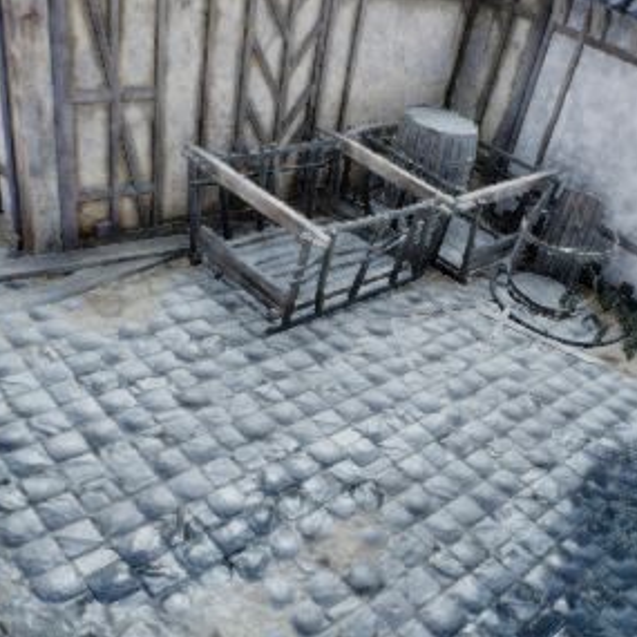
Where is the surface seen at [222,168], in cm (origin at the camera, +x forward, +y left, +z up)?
(656, 81, 131)

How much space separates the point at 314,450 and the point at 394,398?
98cm

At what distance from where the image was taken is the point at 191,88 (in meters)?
6.86

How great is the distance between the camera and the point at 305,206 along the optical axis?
337 inches

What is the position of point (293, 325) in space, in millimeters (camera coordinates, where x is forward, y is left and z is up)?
(6528, 185, -73)

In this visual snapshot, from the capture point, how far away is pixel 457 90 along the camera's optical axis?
920 cm

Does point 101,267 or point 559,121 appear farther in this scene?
point 559,121

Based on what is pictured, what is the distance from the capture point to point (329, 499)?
501 cm

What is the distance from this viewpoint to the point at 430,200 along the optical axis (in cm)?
694

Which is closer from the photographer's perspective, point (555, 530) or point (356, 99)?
point (555, 530)

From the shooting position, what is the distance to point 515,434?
19.3 feet

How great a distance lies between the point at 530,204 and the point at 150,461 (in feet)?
18.0

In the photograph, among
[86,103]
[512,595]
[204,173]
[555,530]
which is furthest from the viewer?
[204,173]

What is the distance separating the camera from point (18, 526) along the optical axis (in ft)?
14.8

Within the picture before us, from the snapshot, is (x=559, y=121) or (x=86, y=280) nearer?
(x=86, y=280)

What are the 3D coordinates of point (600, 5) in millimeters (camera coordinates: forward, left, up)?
(6622, -2683, 2945)

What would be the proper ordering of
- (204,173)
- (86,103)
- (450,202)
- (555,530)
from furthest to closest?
(204,173), (450,202), (86,103), (555,530)

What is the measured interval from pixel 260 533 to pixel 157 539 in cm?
64

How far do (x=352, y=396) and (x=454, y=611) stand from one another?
2.06 metres

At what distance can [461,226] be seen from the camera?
28.6ft

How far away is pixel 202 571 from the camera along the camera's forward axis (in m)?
4.42

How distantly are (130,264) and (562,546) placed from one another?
4566 mm

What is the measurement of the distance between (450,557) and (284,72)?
500 centimetres
